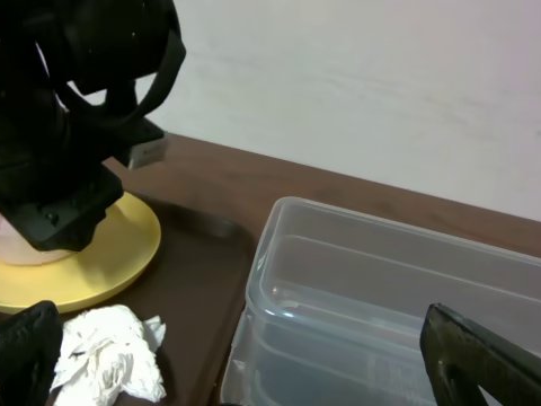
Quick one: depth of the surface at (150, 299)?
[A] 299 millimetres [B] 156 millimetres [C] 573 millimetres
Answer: [A] 299 millimetres
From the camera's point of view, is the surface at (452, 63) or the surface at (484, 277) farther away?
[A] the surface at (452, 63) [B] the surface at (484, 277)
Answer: [A] the surface at (452, 63)
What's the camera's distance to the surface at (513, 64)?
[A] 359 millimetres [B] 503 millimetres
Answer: [B] 503 millimetres
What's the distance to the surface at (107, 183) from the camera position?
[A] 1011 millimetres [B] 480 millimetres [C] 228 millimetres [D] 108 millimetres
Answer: [C] 228 millimetres
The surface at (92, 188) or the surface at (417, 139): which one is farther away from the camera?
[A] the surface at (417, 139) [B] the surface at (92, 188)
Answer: [A] the surface at (417, 139)
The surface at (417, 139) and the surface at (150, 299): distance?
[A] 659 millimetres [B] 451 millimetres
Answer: [B] 451 millimetres
